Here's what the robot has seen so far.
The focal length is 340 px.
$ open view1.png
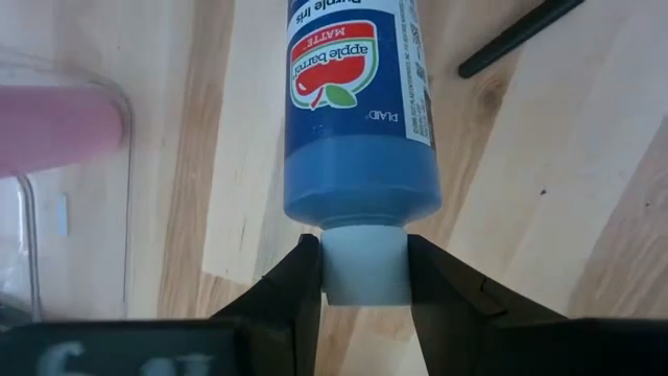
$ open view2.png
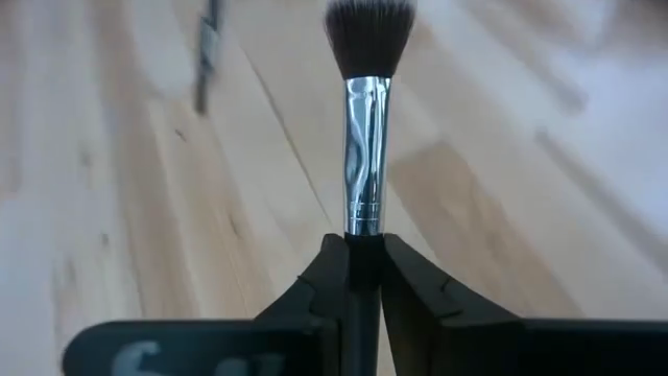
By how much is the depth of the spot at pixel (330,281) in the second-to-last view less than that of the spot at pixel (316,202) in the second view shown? 11.2 centimetres
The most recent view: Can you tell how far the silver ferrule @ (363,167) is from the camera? approx. 9.5 centimetres
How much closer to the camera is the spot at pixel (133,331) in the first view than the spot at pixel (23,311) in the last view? 16.9 centimetres
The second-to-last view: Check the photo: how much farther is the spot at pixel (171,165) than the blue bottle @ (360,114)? approx. 15.9 centimetres
